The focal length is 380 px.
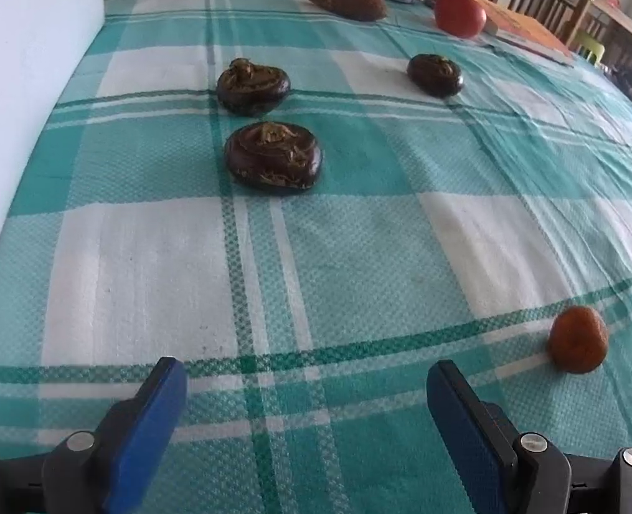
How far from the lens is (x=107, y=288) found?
0.435ft

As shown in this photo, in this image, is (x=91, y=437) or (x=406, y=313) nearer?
(x=91, y=437)

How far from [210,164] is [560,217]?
0.220 m

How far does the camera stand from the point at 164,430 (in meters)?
0.090

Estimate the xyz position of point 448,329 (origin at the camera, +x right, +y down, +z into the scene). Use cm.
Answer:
(5.5, 3.0, 15.3)

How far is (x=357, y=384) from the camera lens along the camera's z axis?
132mm

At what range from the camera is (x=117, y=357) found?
0.118 m

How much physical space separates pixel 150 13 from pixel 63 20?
5.64 inches

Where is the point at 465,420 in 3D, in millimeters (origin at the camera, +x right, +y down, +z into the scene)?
(37, 40, 84)

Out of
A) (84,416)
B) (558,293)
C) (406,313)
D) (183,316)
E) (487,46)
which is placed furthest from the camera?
(487,46)

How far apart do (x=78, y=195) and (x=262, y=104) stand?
110 millimetres

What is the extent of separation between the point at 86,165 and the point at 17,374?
111 millimetres

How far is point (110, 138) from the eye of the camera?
0.594 ft

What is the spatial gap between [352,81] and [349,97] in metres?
0.025

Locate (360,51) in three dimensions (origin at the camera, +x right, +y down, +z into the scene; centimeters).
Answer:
(4.0, -17.8, 29.9)

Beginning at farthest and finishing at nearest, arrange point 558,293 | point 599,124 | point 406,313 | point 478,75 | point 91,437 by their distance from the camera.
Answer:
point 599,124 > point 478,75 > point 558,293 > point 406,313 > point 91,437

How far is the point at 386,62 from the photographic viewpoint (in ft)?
0.967

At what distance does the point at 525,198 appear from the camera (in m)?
0.219

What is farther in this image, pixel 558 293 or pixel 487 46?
pixel 487 46

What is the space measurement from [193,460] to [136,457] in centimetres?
4.0

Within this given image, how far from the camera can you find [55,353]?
11.3 centimetres

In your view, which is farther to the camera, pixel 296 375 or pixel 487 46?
pixel 487 46

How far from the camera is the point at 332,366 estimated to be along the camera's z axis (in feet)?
0.441
